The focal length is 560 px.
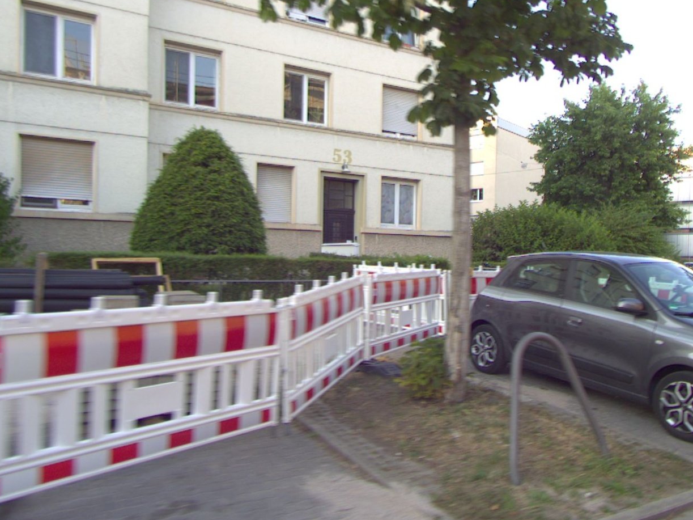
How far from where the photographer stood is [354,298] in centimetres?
634

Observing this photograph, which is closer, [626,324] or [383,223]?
[626,324]

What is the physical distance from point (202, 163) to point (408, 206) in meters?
9.74

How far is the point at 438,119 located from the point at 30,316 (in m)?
5.09

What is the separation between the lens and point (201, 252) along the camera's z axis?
906cm

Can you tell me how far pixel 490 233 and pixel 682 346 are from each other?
36.4 ft

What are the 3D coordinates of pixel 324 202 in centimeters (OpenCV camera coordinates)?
(-79, -203, 2054)

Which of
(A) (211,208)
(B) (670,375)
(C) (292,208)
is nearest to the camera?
(B) (670,375)

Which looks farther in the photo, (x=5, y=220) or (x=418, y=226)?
(x=418, y=226)

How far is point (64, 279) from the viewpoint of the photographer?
6786mm

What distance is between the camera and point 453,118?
4942 millimetres

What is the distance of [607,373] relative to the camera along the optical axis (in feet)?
17.8

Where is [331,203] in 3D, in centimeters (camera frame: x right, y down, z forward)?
(-48, -177, 1822)

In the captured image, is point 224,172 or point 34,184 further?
point 34,184

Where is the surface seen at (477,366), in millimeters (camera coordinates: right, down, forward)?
(1674, 1299, 7062)

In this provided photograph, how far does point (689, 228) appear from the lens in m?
77.4

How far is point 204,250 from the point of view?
30.4ft

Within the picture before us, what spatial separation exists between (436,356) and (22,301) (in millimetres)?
4828

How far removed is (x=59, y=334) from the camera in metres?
3.21

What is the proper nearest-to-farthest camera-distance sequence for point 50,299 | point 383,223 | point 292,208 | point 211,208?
1. point 50,299
2. point 211,208
3. point 292,208
4. point 383,223

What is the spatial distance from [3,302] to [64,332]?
4034 millimetres

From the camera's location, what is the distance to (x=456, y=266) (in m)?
4.88

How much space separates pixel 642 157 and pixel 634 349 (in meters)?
28.5
